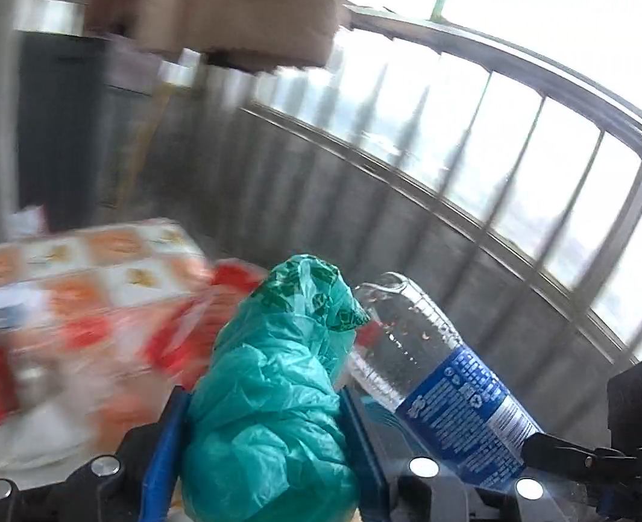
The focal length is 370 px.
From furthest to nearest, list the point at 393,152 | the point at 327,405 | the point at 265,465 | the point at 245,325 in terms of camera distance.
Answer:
the point at 393,152
the point at 245,325
the point at 327,405
the point at 265,465

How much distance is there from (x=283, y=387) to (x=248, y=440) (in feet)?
0.058

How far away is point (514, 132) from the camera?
0.753 meters

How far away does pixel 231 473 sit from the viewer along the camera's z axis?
0.240ft

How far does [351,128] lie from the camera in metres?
1.060

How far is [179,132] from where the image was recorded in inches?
61.71

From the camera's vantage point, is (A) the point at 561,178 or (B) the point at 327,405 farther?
(A) the point at 561,178

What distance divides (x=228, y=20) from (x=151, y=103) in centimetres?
75.6

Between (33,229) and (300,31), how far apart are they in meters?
0.872

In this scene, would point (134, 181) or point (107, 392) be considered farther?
point (134, 181)

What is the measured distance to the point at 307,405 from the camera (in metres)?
0.092

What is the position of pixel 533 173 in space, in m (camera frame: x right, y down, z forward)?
(0.497, -0.212, 0.745)

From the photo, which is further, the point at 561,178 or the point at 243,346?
the point at 561,178

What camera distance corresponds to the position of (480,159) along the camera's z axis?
32.47 inches

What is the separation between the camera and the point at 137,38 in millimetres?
655

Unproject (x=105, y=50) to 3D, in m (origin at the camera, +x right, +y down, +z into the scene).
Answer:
(-0.518, -0.572, 0.730)

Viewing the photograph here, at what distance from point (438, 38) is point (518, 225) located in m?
0.491

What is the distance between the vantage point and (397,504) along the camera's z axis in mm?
66

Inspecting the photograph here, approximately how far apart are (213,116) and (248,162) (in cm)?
31.6

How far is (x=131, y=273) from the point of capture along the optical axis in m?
0.445

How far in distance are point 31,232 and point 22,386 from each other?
808 millimetres

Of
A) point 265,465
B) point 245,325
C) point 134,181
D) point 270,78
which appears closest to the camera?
point 265,465

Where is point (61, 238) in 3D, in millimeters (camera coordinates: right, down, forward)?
(-379, -45, 451)
